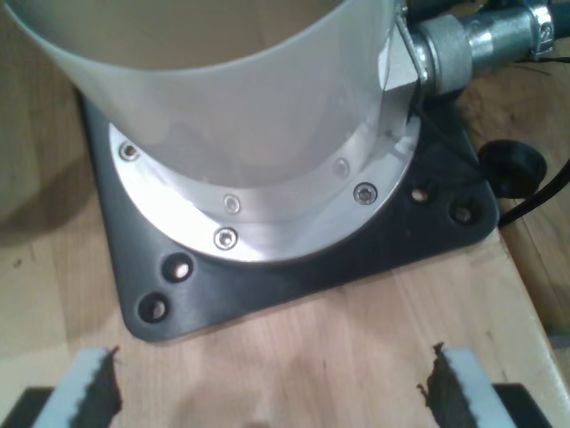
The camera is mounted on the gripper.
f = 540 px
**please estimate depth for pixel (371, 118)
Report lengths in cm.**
17.7 cm

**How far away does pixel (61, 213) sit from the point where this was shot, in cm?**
22.7 cm

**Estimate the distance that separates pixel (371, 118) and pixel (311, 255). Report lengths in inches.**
2.1 in

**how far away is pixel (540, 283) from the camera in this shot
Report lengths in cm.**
89.6 cm

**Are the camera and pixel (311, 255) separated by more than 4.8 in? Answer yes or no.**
Yes

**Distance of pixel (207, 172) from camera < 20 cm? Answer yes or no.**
Yes

